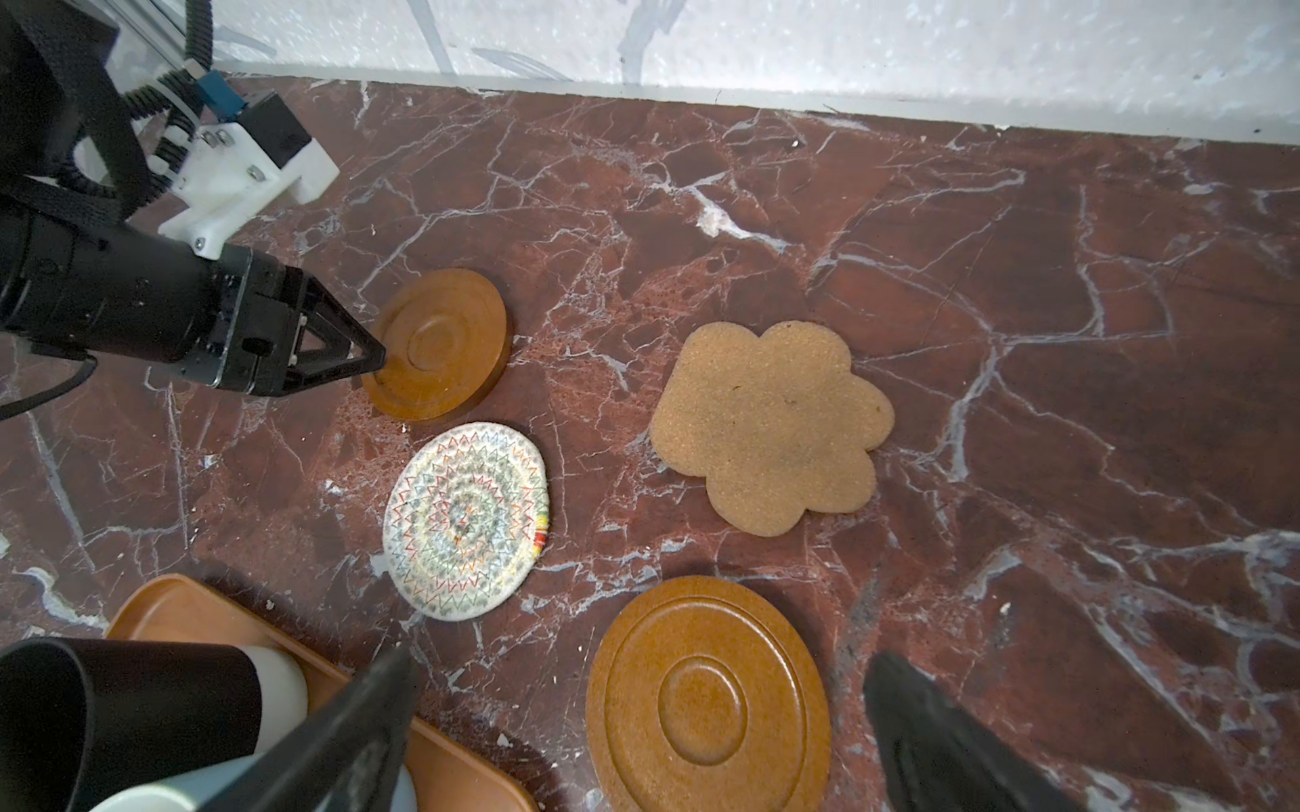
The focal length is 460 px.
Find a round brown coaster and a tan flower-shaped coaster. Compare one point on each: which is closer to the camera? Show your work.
Round brown coaster: pixel (706, 697), depth: about 21.4 cm
Tan flower-shaped coaster: pixel (769, 421), depth: about 25.1 cm
Comparison: 21.4 < 25.1
Answer: round brown coaster
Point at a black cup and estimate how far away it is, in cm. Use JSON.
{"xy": [119, 714], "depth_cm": 17.0}
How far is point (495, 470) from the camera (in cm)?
27.5
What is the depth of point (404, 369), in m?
0.31
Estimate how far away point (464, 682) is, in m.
0.24
